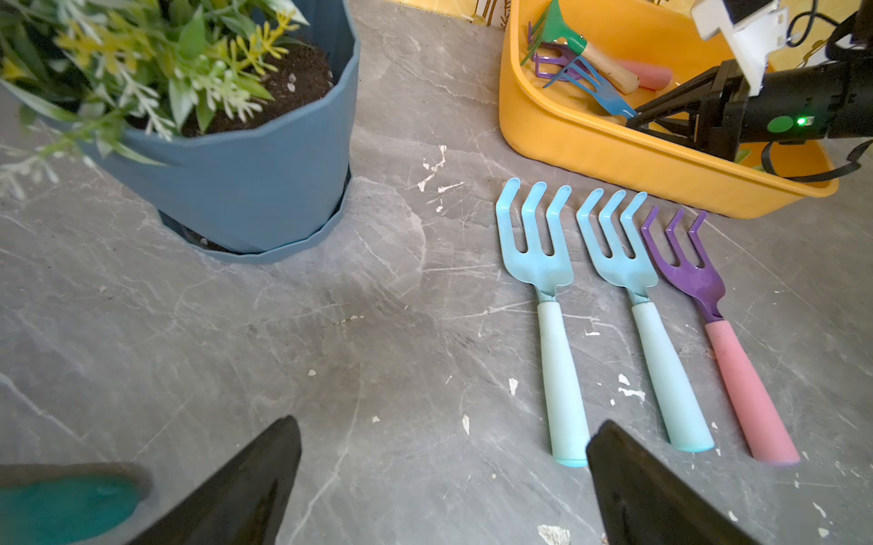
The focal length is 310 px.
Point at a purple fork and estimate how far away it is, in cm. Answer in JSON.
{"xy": [698, 280], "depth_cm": 29.4}
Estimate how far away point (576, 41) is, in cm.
37.2
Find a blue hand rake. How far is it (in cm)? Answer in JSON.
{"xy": [547, 271], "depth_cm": 26.2}
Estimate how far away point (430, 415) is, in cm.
20.3
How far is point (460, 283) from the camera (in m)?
0.247
